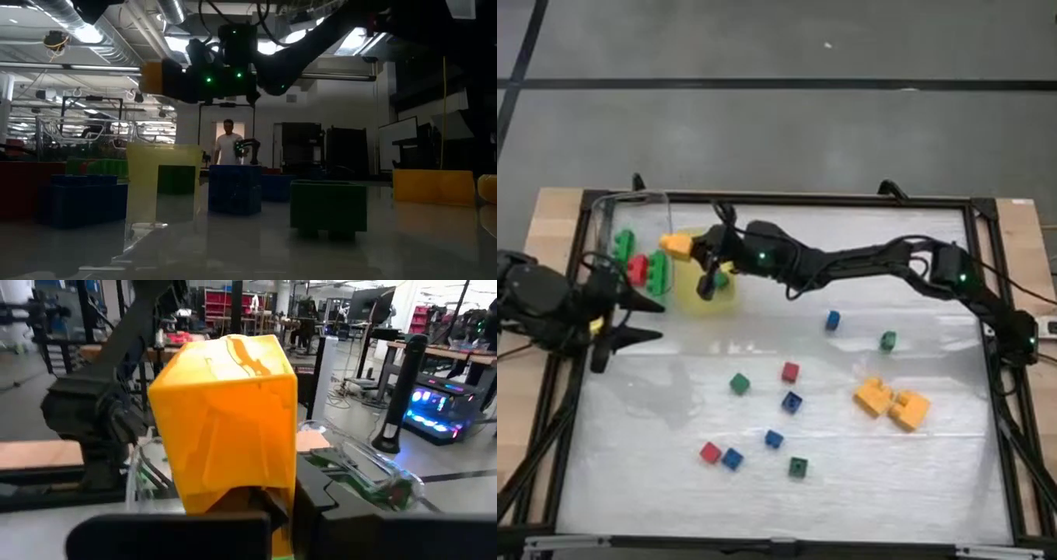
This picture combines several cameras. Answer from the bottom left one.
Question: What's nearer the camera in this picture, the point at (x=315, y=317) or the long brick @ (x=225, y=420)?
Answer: It's the long brick @ (x=225, y=420).

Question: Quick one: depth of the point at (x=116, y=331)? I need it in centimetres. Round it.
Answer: 34 cm.

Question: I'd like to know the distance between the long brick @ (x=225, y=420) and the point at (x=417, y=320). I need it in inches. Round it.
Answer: Around 187 in, point to point.

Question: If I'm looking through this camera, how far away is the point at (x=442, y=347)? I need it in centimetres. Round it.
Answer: Somewhere near 249 cm.

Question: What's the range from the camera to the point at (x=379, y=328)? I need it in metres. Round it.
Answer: The point at (x=379, y=328) sits about 3.20 m away.

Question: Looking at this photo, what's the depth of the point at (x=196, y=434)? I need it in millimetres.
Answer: 66 mm from the camera.

